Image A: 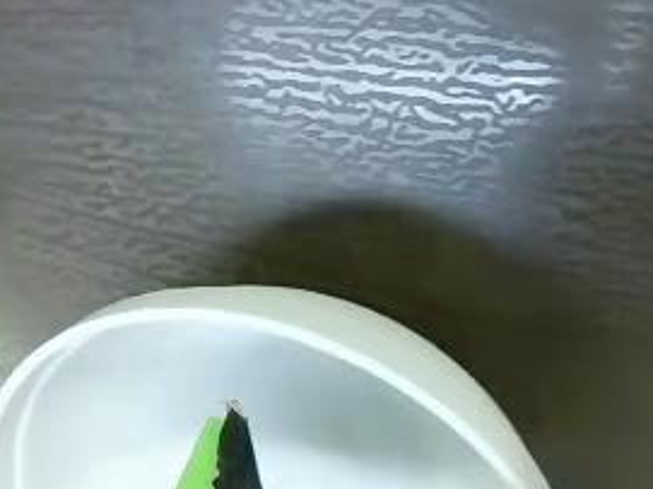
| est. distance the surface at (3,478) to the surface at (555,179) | 12.2 centimetres |
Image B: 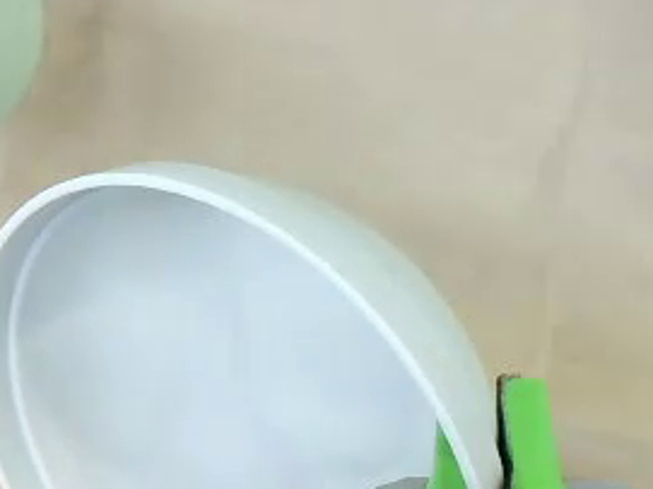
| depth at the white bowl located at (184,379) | 18.4 centimetres |
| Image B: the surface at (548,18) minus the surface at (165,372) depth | 20.2 centimetres |
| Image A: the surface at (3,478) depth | 16.1 centimetres |
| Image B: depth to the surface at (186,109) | 44.2 centimetres |
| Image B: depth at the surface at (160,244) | 17.2 centimetres |
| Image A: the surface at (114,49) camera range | 18.0 centimetres |
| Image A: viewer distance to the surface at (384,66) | 16.4 centimetres |
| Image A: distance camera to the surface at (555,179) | 16.1 centimetres |
